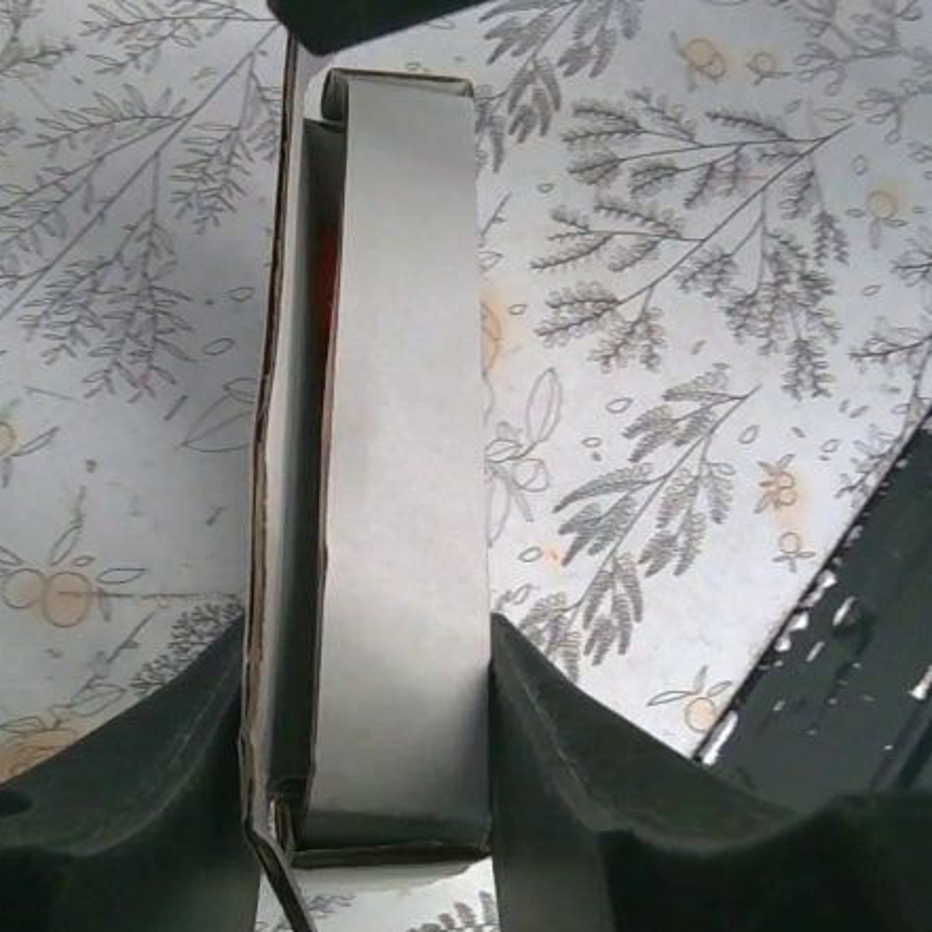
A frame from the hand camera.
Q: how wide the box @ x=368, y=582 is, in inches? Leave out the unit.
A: 1.2
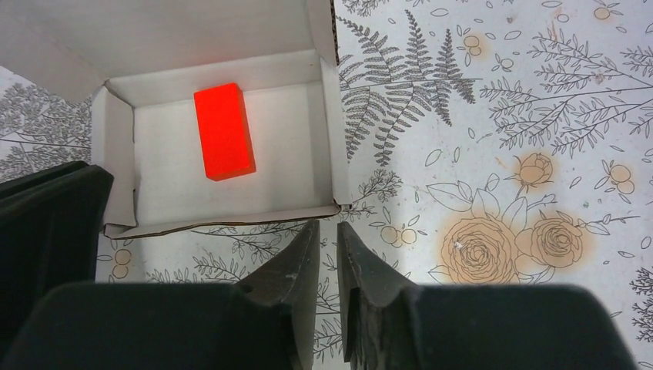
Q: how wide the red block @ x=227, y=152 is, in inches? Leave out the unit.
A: 1.0
